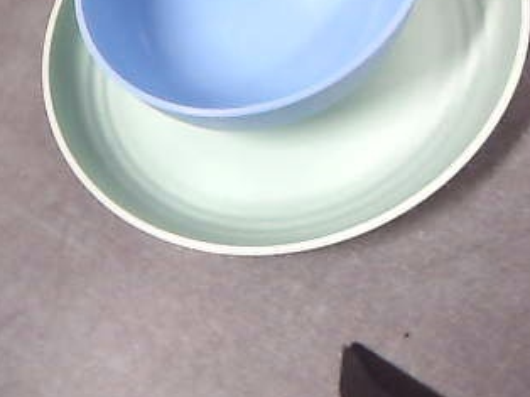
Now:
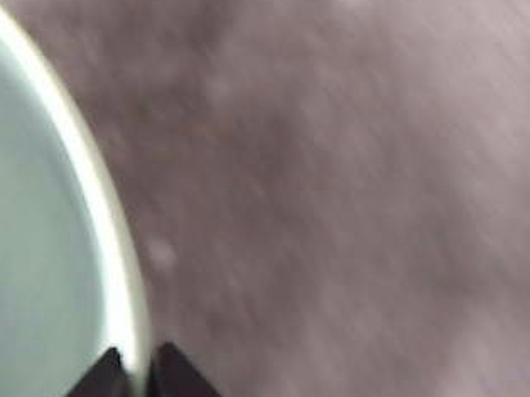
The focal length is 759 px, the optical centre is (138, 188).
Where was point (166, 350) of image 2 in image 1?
on the gripper
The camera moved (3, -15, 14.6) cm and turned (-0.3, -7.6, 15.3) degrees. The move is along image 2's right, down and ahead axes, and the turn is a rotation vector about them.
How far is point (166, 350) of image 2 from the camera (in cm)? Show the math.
In image 1: it moves with the camera, so can't triangulate
Estimated depth: about 11.8 cm
